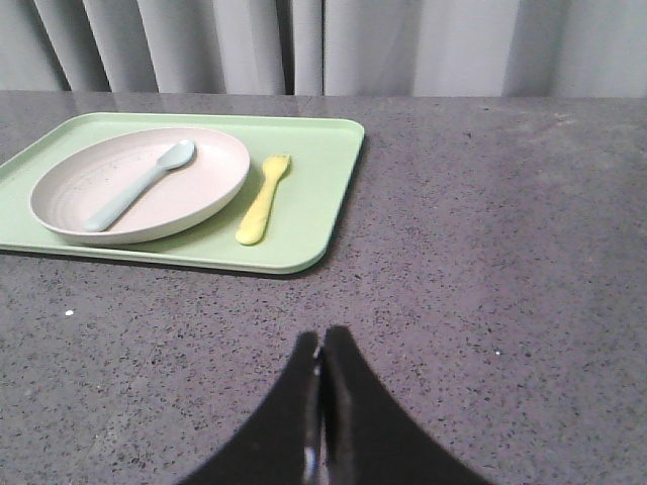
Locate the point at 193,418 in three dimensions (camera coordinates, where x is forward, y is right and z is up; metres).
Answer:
(0.287, -0.073, -0.108)

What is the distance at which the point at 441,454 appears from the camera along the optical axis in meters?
0.067

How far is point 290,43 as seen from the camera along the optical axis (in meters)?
0.663

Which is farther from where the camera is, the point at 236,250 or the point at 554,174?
the point at 554,174

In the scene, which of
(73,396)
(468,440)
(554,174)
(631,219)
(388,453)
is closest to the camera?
(388,453)

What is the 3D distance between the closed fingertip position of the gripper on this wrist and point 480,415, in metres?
0.193

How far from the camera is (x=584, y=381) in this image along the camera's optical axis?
0.288 meters

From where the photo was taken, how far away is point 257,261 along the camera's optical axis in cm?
39.1

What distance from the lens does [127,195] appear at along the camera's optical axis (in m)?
0.465

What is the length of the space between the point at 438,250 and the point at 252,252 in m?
0.148

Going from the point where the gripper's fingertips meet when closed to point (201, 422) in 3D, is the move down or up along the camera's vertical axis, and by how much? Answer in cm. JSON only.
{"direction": "down", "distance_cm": 7.7}

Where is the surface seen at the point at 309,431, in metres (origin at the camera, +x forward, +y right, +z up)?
(0.074, -0.002, -0.030)

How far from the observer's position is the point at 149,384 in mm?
308

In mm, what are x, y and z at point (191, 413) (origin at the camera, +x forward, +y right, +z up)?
(290, -75, -106)

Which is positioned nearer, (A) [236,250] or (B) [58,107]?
(A) [236,250]

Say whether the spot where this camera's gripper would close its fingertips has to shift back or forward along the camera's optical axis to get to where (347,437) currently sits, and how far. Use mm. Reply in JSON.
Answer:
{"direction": "back", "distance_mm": 45}

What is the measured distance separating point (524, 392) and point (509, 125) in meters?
0.354

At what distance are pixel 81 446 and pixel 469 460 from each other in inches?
8.26

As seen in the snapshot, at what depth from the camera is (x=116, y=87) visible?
753 millimetres

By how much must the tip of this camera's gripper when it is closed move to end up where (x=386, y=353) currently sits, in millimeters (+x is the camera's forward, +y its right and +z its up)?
(197, 39, -45)

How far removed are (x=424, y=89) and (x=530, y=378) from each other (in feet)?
1.497

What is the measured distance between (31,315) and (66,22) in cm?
52.3

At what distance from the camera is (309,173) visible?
501 mm

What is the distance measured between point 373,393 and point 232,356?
0.252 m

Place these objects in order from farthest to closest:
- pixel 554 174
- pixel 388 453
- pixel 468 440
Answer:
pixel 554 174
pixel 468 440
pixel 388 453

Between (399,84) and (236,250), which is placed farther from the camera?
(399,84)

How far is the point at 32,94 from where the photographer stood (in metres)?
0.745
